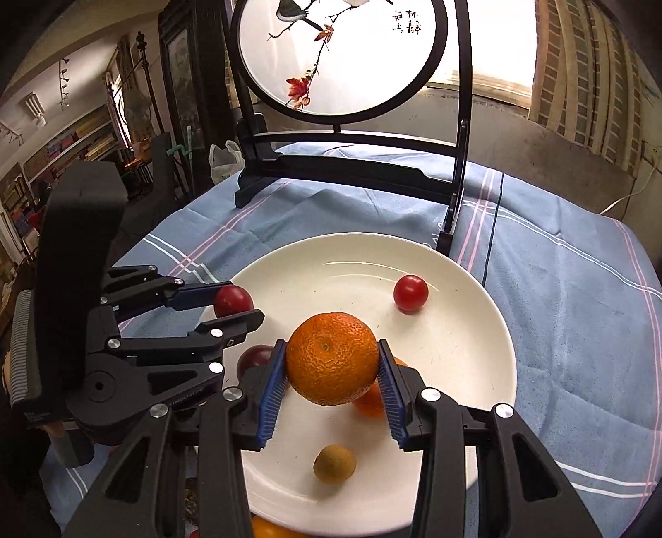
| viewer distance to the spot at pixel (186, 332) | 23.2 centimetres |
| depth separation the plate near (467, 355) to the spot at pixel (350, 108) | 10.0 centimetres |
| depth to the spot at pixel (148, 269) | 15.4 centimetres |
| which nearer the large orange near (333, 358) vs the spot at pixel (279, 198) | the large orange near (333, 358) |
